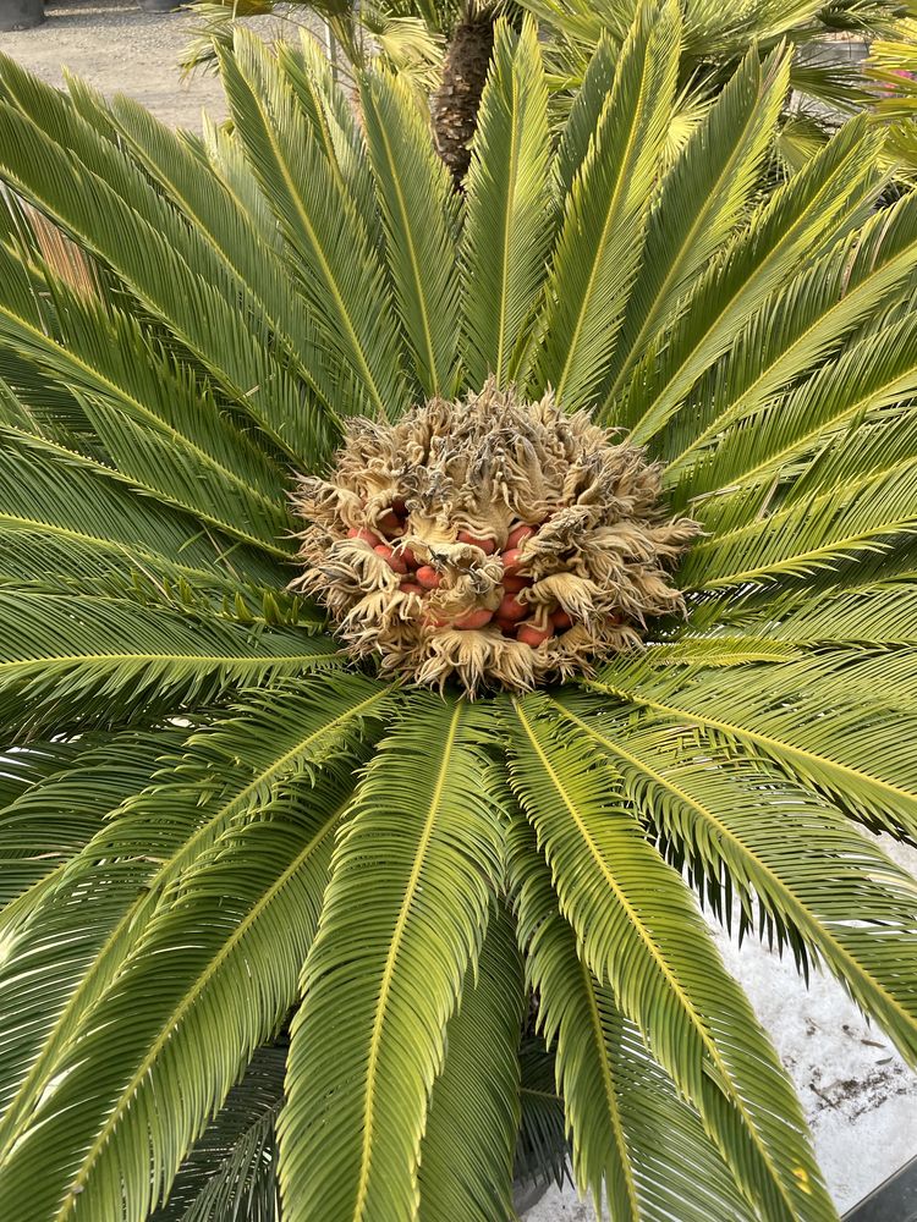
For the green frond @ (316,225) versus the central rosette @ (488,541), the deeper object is the green frond.
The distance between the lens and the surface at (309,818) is 4 feet.
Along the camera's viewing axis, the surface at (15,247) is 4 feet out.
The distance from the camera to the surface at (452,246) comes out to 5 feet.
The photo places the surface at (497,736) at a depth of 4 feet.
